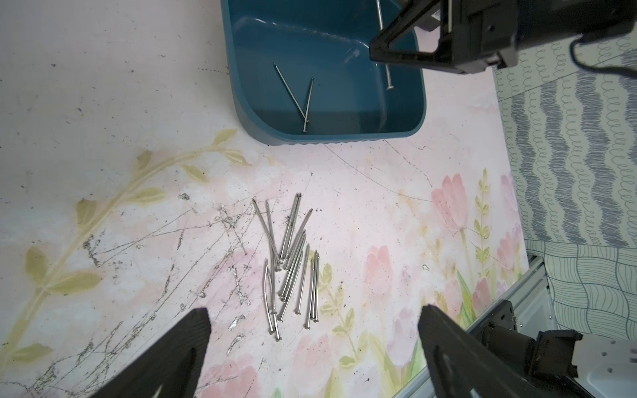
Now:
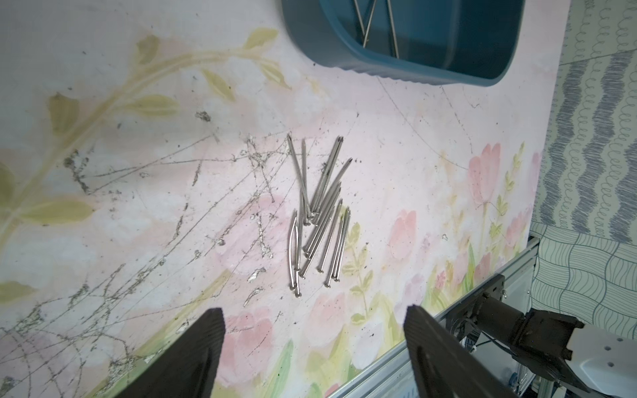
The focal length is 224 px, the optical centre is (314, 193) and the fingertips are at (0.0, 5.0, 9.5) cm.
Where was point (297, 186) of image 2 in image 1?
[266, 239]
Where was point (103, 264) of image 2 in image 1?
[106, 323]
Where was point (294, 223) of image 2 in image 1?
[267, 271]
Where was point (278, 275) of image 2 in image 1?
[257, 321]
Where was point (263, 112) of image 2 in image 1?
[231, 186]
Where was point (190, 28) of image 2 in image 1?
[173, 140]
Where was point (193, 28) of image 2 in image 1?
[175, 140]
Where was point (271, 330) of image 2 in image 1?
[256, 379]
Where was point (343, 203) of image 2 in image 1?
[310, 247]
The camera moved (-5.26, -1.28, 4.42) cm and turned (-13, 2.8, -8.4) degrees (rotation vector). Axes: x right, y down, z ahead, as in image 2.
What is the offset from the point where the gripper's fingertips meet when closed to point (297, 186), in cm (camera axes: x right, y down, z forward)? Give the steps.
Same point in image 1: (266, 239)
Lens distortion: small
With the camera's turn undone = (266, 239) rotated by (13, -2.8, 8.4) degrees = (253, 180)
Disparity in x = 253 - 297 = -44 px
Pixels from centre = 253 - 314 = -61 px
Depth = (focal length · move right - pixels from centre · move ahead) / disparity = (224 · (-5.26) - (-61) · 4.42) / (-44) = (-1178.24 - (-269.62)) / (-44) = -908.62 / (-44) = 20.7 cm
Right of the camera = (x - centre x) · depth / focal length = (297 - 314) · 20.7 / 224 = -1.6 cm
Down from the camera = (y - centre y) · depth / focal length = (186 - 193) · 20.7 / 224 = -0.6 cm
Offset = (right, down, depth) - fingertips = (-1.6, -0.6, 20.7) - (0.0, 5.0, 9.5) = (-1.6, -5.6, 11.2) cm
Would the fingertips close on that exact spot? no
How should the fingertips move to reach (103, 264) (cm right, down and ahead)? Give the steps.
Same point in image 1: (106, 323)
Lens distortion: small, but non-square pixels can throw off triangulation
Depth ≈ 14.6 cm
Right of the camera ≈ -13.8 cm
Down from the camera ≈ 4.3 cm
Offset = (right, down, depth) - fingertips = (-13.8, 4.3, 14.6) - (0.0, 5.0, 9.5) = (-13.8, -0.7, 5.1) cm
Would the fingertips close on that exact spot? no
